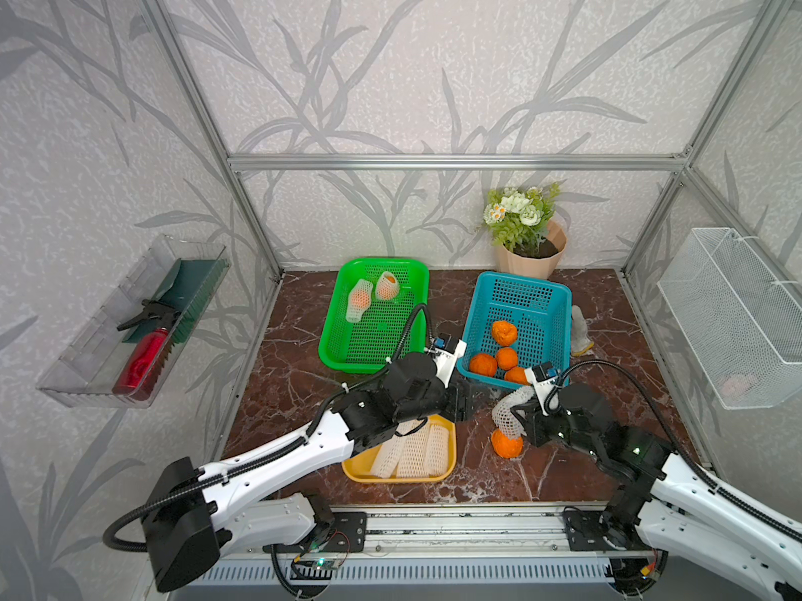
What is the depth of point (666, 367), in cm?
105.3
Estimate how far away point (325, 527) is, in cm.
66.0
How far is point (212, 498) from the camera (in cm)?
41.3
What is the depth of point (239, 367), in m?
1.05
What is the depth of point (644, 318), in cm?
115.7
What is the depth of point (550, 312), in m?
1.09
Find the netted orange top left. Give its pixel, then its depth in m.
(360, 295), 1.069 m
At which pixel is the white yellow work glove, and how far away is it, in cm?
(582, 343), 104.0 cm
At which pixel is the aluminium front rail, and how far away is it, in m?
(388, 532), 0.761 m
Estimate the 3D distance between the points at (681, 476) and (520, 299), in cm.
64.7
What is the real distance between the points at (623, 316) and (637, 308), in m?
0.09
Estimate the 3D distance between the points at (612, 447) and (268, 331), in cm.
92.8
